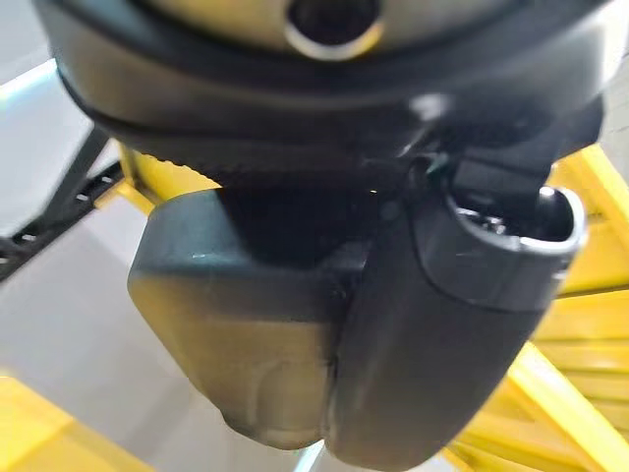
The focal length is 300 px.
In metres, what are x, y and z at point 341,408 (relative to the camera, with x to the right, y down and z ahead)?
(0.004, 0.045, 0.085)

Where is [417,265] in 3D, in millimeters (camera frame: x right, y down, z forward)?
(18, 3, 60)

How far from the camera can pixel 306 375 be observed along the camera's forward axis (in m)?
0.093

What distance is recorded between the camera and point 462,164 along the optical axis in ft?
0.183

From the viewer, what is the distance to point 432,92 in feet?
0.158

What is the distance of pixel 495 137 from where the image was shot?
54mm

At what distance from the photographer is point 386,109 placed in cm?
5.0

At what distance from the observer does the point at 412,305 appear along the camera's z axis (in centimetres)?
6.3

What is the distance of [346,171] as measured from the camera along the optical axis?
2.60 inches

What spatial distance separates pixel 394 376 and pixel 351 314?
0.018 metres

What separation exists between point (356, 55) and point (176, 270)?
0.063 meters

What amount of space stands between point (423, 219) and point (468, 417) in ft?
0.181

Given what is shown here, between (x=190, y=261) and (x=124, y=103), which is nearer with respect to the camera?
(x=124, y=103)

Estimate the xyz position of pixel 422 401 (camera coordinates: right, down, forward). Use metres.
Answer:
(0.024, 0.038, 0.076)

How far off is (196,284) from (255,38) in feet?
0.184

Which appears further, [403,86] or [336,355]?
[336,355]

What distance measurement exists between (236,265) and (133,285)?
0.032 m

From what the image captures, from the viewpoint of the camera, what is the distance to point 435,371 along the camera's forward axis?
2.74 inches

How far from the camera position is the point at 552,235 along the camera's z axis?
61 millimetres

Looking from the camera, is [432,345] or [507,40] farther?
[432,345]
